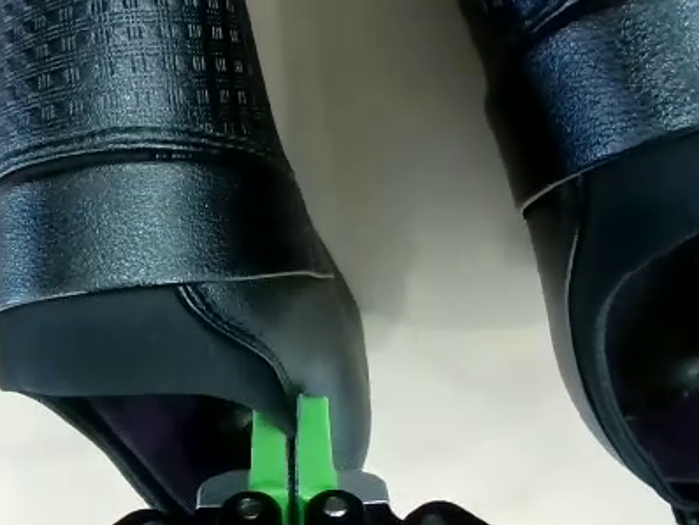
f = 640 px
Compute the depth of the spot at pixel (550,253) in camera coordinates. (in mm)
The camera is 113 millimetres from the spot at pixel (550,253).
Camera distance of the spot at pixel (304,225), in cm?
About 13.3 centimetres from the camera.
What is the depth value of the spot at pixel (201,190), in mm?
112 millimetres or so.
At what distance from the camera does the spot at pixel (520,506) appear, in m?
Estimated at 0.318 metres.
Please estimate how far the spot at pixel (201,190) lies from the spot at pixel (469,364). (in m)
I get 0.162 metres.
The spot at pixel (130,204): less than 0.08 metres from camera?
No.
